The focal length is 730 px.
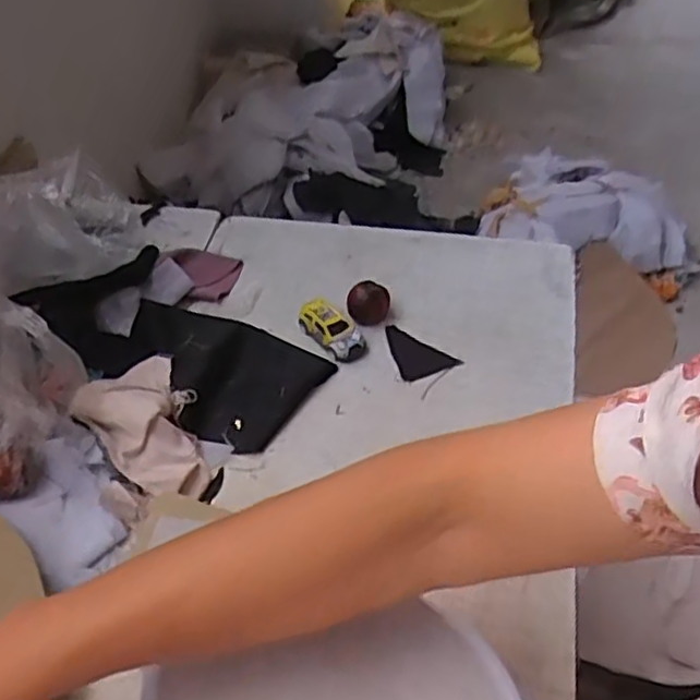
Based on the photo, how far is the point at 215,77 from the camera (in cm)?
147.9

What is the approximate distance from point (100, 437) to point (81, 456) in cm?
2.1

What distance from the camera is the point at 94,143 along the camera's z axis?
5.000 feet

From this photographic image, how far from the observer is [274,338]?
59.7 cm

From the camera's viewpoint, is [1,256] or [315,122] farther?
[315,122]

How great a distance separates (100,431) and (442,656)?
11.81 inches

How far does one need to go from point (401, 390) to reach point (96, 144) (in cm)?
120.4

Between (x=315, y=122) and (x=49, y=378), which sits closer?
(x=49, y=378)

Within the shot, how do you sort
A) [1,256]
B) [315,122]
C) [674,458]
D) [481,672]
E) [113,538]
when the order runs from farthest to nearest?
[315,122] → [1,256] → [113,538] → [481,672] → [674,458]

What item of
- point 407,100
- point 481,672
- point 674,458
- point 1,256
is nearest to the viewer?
point 674,458

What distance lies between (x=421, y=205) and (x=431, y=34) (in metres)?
0.526

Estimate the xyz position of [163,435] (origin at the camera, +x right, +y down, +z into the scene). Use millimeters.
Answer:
(-134, 61, 522)

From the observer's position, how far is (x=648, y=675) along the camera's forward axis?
78.3 cm

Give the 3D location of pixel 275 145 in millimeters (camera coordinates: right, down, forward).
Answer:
(-132, -360, 1275)

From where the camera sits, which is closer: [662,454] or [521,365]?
[662,454]

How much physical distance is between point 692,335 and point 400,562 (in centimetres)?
103.5

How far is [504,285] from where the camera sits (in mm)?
623

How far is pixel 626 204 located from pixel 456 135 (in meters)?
0.496

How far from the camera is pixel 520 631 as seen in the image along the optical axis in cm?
44.2

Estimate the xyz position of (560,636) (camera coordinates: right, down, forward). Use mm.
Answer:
(123, 167, 435)

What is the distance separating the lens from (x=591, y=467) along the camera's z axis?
0.921 feet

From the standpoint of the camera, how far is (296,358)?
0.586 metres

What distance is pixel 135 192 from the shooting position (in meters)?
1.331
